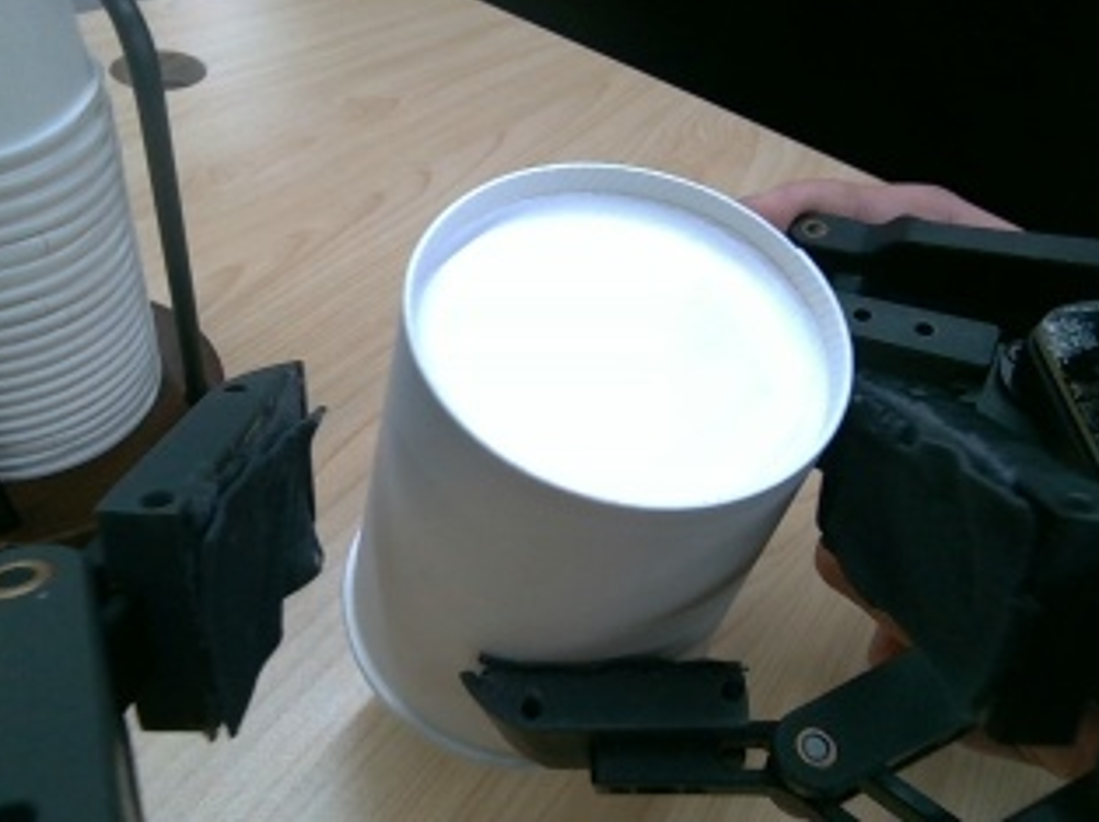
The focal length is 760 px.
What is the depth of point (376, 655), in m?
0.14
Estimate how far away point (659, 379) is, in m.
0.10
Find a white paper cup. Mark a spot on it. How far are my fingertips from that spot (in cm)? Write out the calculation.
Where the fingertips would meet: pixel (558, 453), depth ≈ 11.4 cm
White paper cup: pixel (624, 369), depth ≈ 9.8 cm
Ahead = object depth − fingertip depth = 9.8 − 11.4 = -1.6 cm
Right of the fingertips ≈ 0.7 cm
Down from the fingertips ≈ -1.2 cm
Distance = √(ahead² + right² + down²) = √((-1.6)² + 0.7² + (-1.2)²) = 2.1 cm
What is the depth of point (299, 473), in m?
0.10
